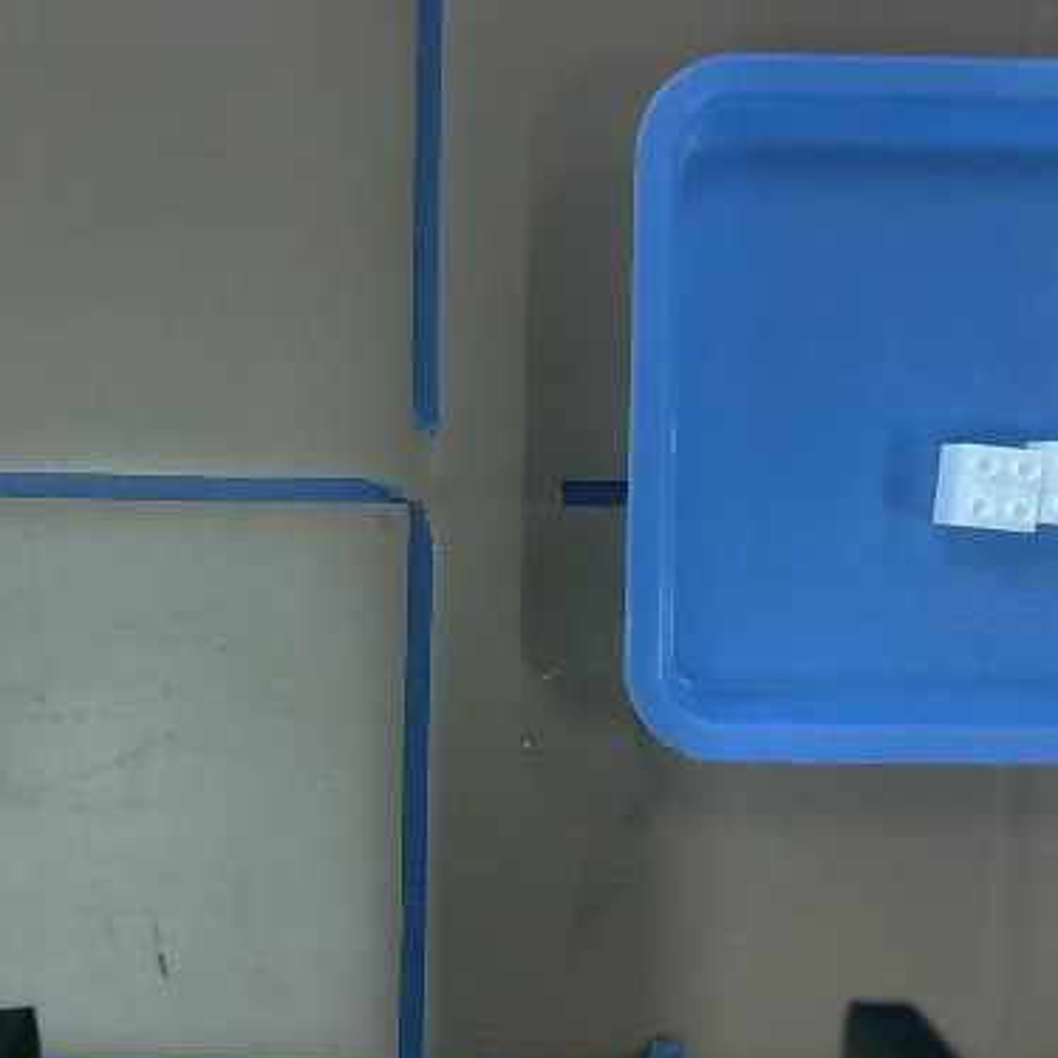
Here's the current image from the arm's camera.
The white block at pixel <991, 485> is roughly 4 centimeters across.
Relative to the camera, the white block at pixel <991, 485> sits at a depth of 50 centimeters.
